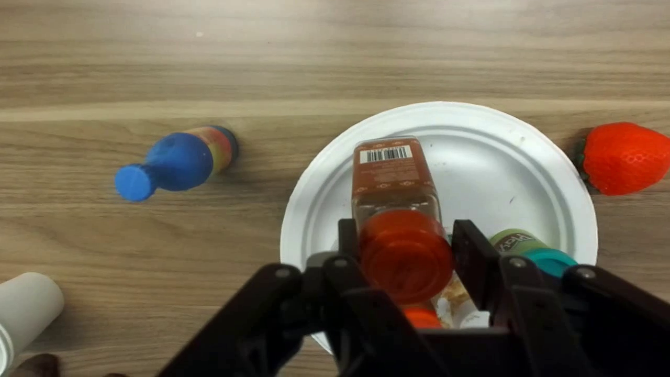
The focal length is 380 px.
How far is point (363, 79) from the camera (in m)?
0.260
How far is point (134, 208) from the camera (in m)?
0.296
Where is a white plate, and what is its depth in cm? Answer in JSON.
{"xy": [492, 173], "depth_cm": 27.0}
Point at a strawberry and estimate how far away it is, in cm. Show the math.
Pixel: (628, 160)
Endpoints: (617, 122), (617, 195)
Span in the image = 195 - 122 = 73 px
Physical span ~ 4.4 cm
Depth = focal length * physical span / span in the image = 380 * 4.4 / 73 = 22.9 cm
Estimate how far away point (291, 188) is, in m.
0.284
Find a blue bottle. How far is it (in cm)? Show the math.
Pixel: (181, 163)
Endpoints: (168, 135), (183, 191)
Span in the image = sqrt((183 - 168)**2 + (191 - 135)**2) = 58 px
Physical span ~ 3.3 cm
Depth = focal length * physical span / span in the image = 380 * 3.3 / 58 = 21.6 cm
